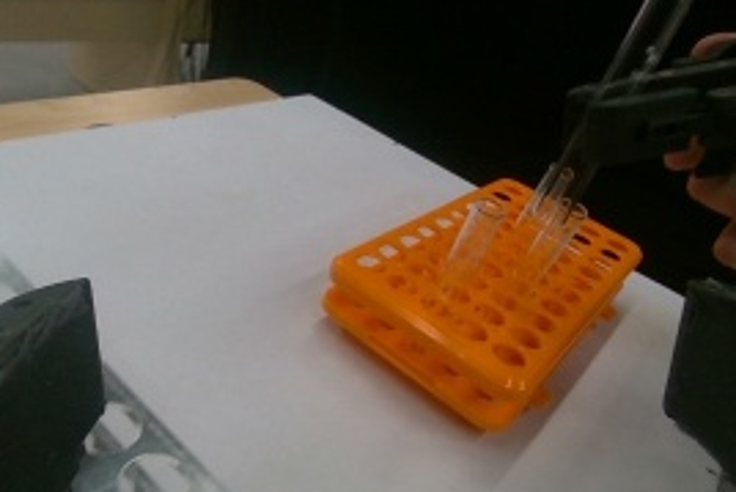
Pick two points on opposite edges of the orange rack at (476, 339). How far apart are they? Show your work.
Actual span: about 12.3 cm
Edges: (404, 224), (570, 347)
Apparent span = sqrt((570 - 404)^2 + (347 - 224)^2) = 207 px
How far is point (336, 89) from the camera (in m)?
1.434
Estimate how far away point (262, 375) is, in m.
0.316
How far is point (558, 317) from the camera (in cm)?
34.1
